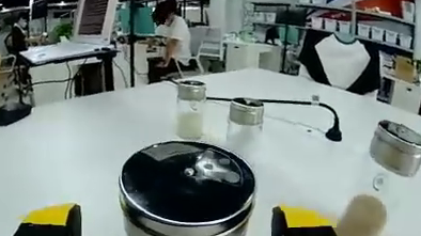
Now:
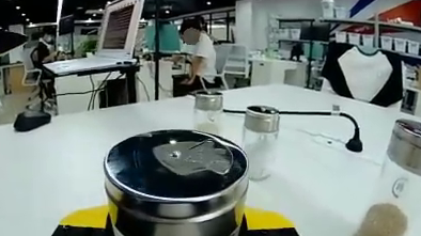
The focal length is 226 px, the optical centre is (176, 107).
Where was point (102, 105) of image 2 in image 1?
[77, 90]
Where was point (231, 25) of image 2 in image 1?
[205, 7]
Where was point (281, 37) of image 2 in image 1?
[256, 21]
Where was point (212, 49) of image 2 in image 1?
[186, 32]
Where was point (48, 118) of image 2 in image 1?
[28, 110]
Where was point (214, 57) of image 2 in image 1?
[188, 39]
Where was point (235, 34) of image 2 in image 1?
[209, 16]
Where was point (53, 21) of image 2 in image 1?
[26, 5]
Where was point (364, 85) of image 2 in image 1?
[342, 73]
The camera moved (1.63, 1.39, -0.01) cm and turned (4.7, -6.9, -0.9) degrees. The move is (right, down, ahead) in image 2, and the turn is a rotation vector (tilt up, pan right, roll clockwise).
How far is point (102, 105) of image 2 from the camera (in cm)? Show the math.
In image 1: (77, 90)
Lens distortion: too large to triangulate
Estimated depth ~ 214.6 cm
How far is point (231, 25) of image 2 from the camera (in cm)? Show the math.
In image 1: (205, 7)
Lens distortion: too large to triangulate
Estimated depth ~ 581.7 cm
